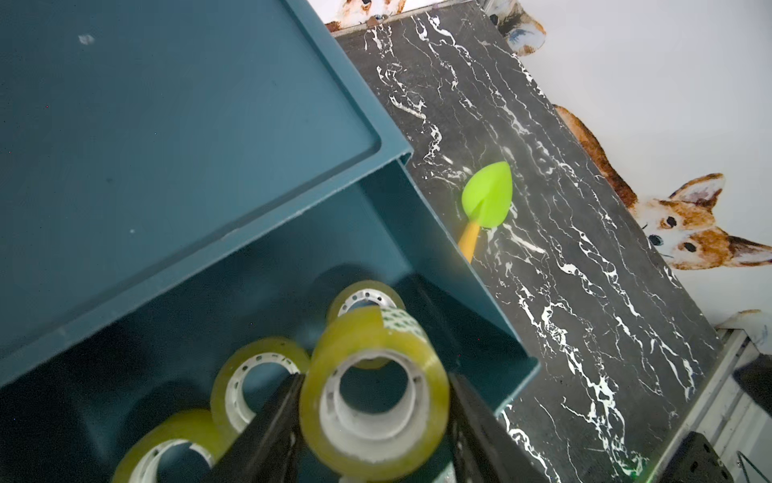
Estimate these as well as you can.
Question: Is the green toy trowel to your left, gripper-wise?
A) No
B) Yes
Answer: A

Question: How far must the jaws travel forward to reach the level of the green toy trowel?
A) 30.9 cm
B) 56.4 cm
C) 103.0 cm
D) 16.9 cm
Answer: A

